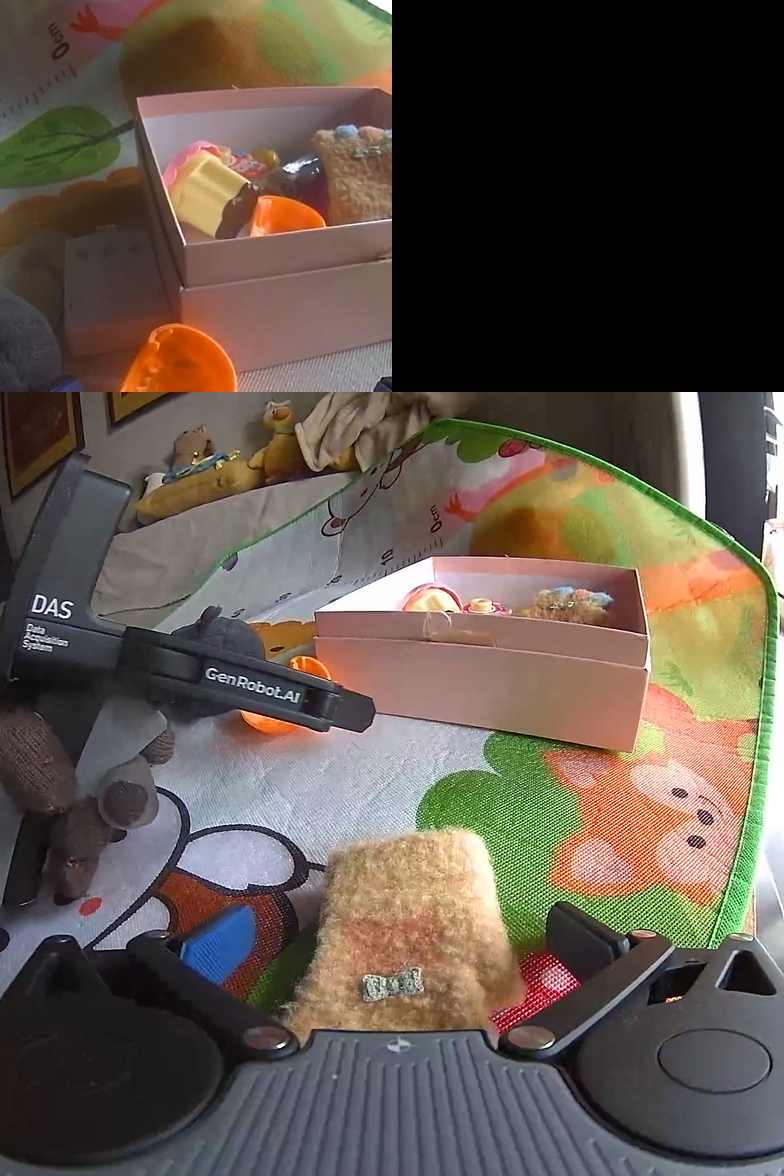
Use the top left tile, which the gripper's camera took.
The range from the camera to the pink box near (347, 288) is 6.7 inches.
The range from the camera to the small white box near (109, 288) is 8.2 inches.
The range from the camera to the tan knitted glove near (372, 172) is 10.2 inches.
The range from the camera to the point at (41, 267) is 9.9 inches.
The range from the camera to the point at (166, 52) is 16.4 inches.
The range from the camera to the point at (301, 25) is 15.7 inches.
